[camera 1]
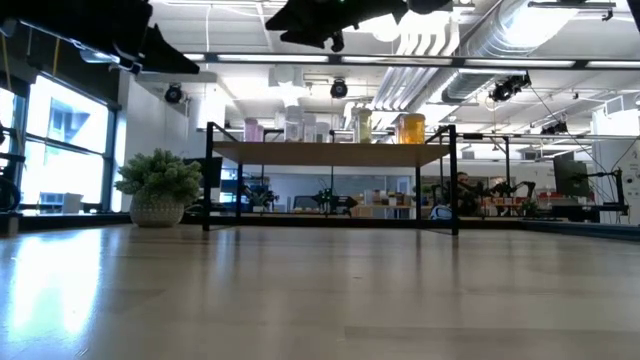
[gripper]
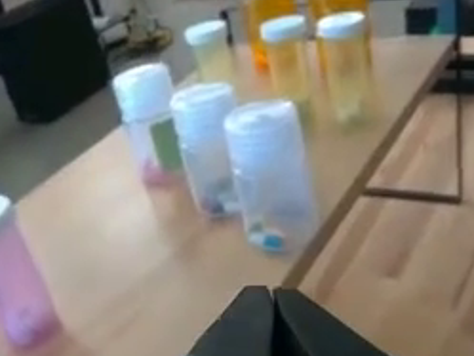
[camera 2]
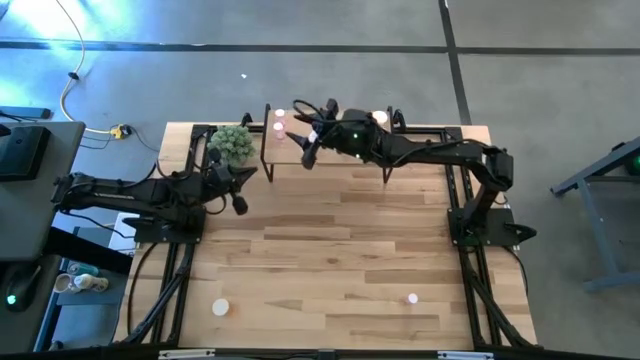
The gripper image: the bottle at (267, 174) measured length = 6.7 cm.
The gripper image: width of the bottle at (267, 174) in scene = 3.3 cm.
